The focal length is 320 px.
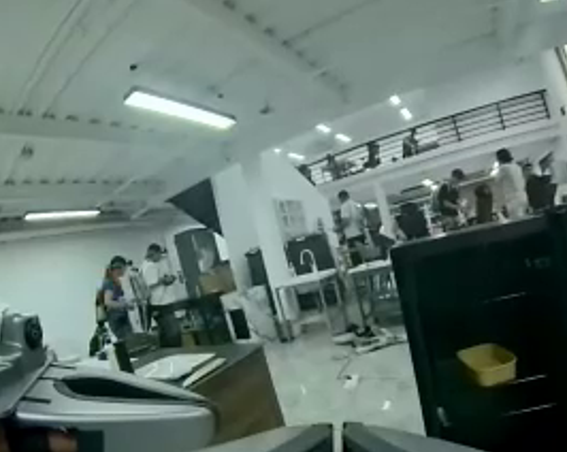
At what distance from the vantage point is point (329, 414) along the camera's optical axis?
75.61 inches

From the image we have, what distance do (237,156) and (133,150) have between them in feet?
4.662

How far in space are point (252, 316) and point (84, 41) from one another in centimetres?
350.3

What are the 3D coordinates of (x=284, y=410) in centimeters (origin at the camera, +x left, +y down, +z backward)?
(2.4, 136.4, -217.3)

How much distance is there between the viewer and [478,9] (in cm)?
244.4

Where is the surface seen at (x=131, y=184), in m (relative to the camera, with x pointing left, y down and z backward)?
(2.472, -0.700, -5.154)

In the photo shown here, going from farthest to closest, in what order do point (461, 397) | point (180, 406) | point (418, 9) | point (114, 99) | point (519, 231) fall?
point (114, 99) → point (418, 9) → point (461, 397) → point (519, 231) → point (180, 406)

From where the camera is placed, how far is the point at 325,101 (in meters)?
4.017

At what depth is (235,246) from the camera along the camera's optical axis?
199.14 inches

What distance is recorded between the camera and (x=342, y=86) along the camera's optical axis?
3724 millimetres

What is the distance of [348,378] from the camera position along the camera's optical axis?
2395 millimetres

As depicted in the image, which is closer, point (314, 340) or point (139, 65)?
point (139, 65)

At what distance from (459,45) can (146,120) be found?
11.665ft

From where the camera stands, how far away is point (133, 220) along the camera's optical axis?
227.39 inches

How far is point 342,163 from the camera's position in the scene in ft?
19.818

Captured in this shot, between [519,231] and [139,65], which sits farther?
[139,65]

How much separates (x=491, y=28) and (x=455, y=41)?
41.0 cm
